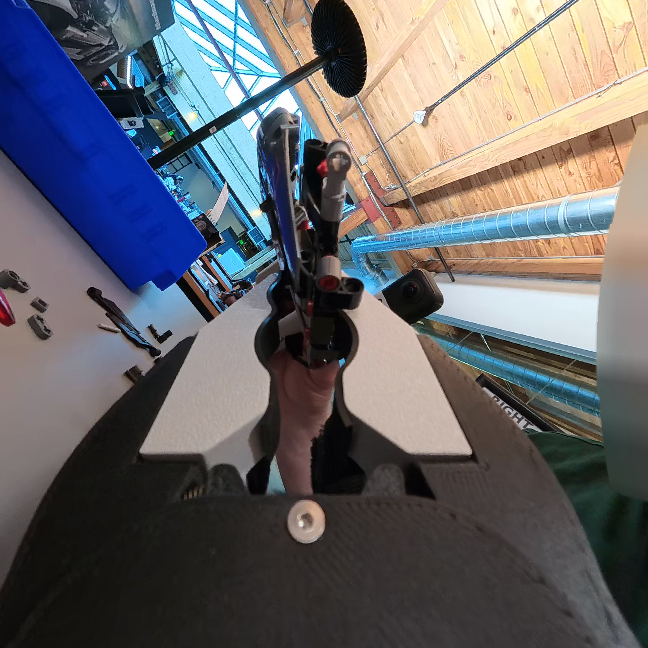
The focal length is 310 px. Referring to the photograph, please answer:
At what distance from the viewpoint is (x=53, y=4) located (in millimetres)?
301

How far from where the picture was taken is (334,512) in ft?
0.17

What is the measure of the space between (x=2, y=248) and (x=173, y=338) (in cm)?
20.5

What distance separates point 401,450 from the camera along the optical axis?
6.6 cm

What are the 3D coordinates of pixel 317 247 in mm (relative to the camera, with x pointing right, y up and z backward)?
(-3, 27, -106)

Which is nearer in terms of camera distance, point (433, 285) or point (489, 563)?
point (489, 563)

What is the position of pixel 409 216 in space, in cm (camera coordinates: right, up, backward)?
(125.5, 160.4, -458.1)

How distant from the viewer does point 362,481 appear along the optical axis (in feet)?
0.72

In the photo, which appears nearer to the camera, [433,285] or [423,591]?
[423,591]

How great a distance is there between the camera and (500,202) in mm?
3244

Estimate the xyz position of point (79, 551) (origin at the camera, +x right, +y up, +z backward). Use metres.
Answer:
(-0.039, -0.036, -0.049)

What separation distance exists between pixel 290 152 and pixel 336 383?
7.3 cm

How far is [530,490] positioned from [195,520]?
59 mm

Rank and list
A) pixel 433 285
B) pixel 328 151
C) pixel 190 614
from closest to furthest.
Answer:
pixel 190 614, pixel 328 151, pixel 433 285

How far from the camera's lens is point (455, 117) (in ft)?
9.84

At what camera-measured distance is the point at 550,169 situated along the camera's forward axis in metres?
2.62

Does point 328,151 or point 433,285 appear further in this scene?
point 433,285

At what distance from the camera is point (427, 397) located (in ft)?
0.25

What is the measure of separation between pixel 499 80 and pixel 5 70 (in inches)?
129.83

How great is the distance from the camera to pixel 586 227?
1.80 meters

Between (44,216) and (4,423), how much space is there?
0.793 ft

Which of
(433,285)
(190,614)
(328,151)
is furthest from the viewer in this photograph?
(433,285)

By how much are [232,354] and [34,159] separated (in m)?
0.36
